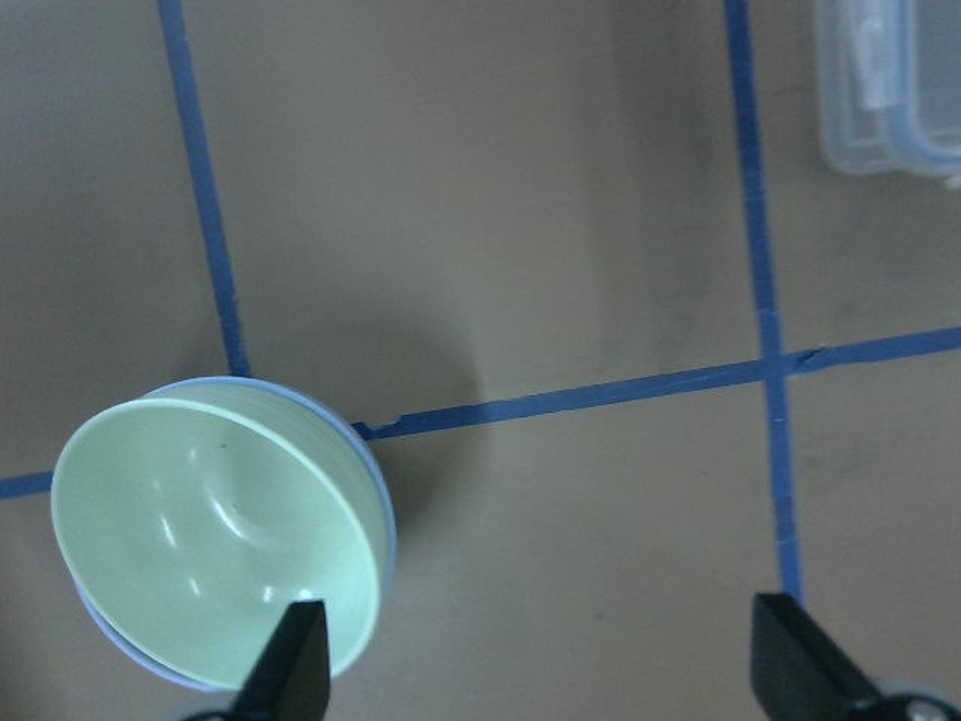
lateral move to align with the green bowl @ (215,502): 14 cm to the left
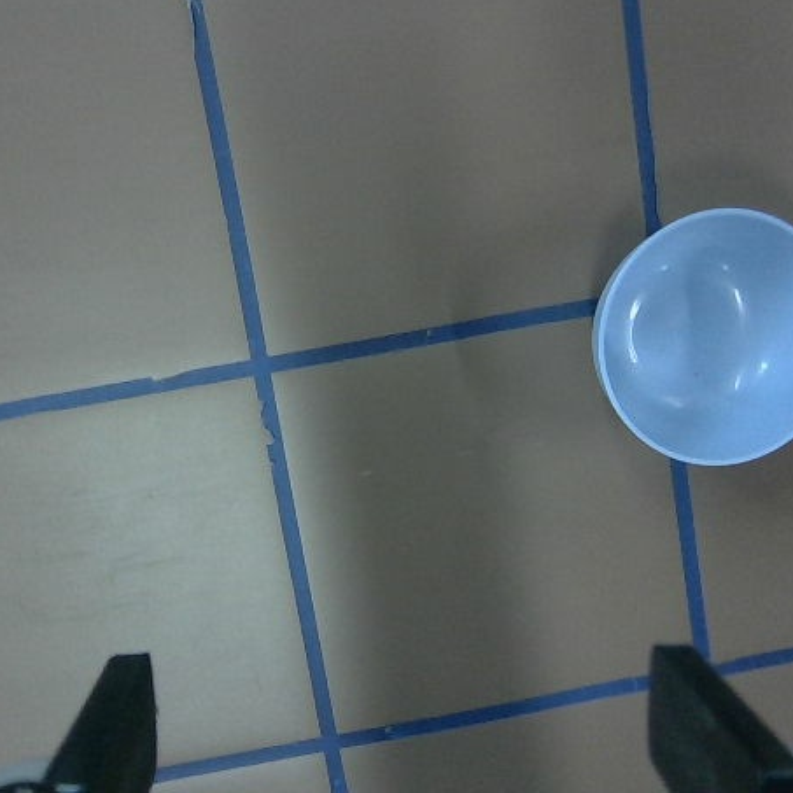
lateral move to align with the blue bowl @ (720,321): 21 cm to the right
